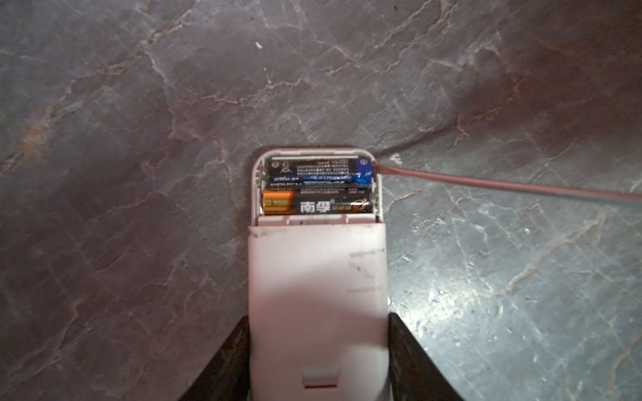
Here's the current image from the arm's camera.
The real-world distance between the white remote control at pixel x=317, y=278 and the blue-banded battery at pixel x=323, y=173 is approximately 4 cm.
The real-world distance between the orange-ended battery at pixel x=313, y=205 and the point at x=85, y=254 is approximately 10 cm.
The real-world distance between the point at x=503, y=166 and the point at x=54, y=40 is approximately 21 cm.
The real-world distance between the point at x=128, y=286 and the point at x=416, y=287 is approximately 13 cm.
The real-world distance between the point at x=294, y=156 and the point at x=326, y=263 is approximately 4 cm.
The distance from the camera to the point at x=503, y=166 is 10 cm.
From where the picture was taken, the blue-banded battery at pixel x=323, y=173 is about 9 cm away.
